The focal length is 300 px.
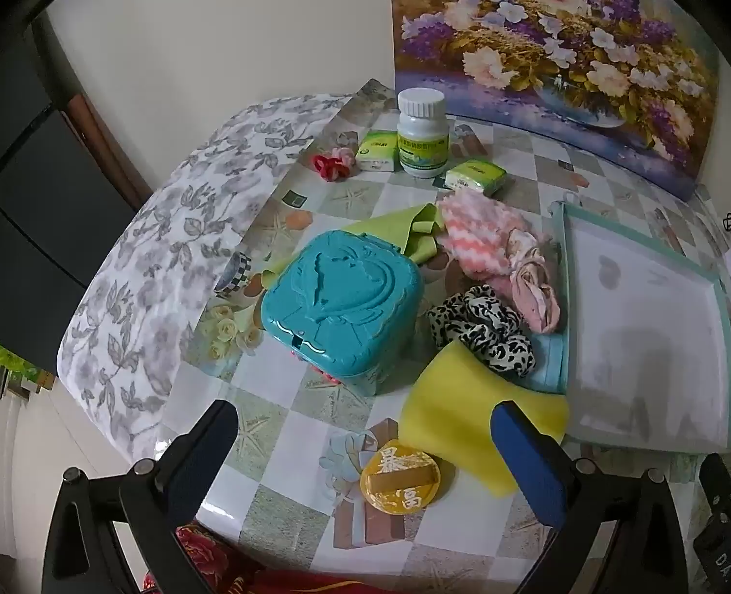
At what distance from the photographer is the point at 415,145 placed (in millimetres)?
297

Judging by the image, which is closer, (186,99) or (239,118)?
(239,118)

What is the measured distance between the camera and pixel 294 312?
0.16m

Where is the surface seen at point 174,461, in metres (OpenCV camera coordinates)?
(-0.054, 0.045, 0.062)

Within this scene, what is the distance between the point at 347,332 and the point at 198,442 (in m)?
0.09

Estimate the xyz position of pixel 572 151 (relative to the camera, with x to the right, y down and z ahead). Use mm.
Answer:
(328, -239, 351)

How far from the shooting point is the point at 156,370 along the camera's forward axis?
25.2 centimetres

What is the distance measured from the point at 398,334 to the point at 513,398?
76 millimetres

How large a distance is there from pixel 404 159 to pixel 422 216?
0.10 m

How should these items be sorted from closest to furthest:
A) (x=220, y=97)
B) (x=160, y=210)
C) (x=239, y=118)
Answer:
(x=160, y=210), (x=239, y=118), (x=220, y=97)

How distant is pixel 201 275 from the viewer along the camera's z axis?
1.005 ft

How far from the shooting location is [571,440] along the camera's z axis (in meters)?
0.17

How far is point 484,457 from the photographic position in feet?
0.49

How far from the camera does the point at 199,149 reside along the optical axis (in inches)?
19.52

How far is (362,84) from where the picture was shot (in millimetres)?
505

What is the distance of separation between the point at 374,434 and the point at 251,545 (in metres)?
0.14

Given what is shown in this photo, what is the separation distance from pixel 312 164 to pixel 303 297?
260mm

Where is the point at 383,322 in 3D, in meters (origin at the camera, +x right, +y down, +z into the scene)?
(0.009, 0.013, 0.154)

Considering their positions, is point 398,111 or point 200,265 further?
point 398,111

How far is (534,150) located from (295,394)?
44.7 centimetres

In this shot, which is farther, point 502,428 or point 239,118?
point 239,118

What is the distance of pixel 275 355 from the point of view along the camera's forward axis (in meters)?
0.25

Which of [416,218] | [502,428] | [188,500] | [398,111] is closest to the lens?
[188,500]
